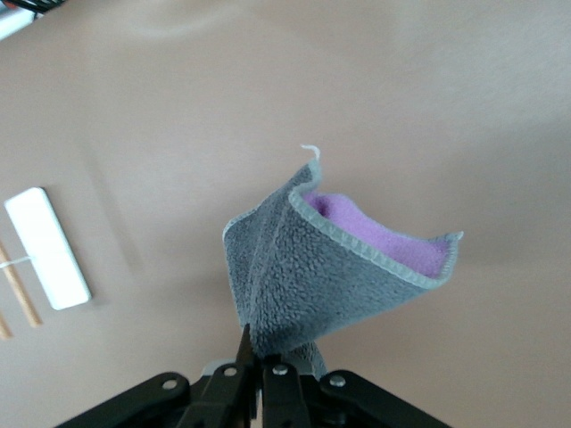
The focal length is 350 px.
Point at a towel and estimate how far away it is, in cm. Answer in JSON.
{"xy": [316, 267], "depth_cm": 12.2}
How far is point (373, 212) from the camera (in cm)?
48.0
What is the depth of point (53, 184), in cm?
64.0
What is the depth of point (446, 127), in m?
0.429
